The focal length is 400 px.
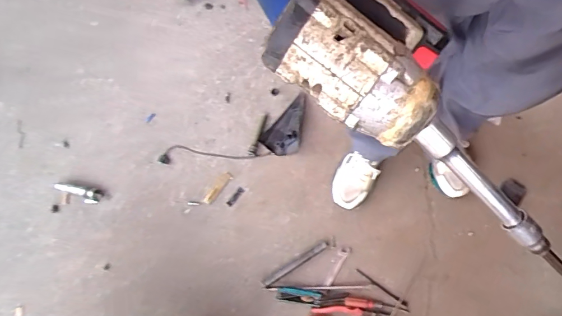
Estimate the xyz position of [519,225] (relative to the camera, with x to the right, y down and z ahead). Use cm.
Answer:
(17.6, 5.0, 28.1)

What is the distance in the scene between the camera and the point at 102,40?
1078 mm

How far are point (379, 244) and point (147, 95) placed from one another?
73.0cm

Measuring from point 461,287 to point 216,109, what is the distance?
0.770 metres

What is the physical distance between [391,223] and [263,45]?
2.008 ft

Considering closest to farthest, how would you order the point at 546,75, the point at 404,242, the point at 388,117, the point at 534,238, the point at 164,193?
the point at 388,117 < the point at 534,238 < the point at 546,75 < the point at 404,242 < the point at 164,193

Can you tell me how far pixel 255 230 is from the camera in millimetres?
1005

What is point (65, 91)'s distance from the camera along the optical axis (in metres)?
1.064

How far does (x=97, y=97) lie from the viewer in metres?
1.104

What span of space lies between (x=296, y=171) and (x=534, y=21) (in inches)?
25.91

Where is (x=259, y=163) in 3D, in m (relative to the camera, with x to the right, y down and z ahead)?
(-0.054, 0.016, 1.067)

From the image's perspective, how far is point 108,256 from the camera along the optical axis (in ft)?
3.238

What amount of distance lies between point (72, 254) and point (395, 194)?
0.797m

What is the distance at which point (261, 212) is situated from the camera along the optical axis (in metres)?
1.017

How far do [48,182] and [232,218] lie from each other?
46.4 cm

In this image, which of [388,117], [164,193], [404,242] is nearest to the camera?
[388,117]

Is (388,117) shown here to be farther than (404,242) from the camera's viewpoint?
No

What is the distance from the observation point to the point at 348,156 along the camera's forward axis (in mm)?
978

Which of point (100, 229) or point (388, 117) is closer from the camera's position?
point (388, 117)

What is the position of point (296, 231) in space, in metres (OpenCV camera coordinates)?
(0.041, 0.183, 0.995)

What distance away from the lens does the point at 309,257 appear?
960 millimetres

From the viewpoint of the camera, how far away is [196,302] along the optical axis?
945 mm

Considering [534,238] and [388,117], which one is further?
[534,238]
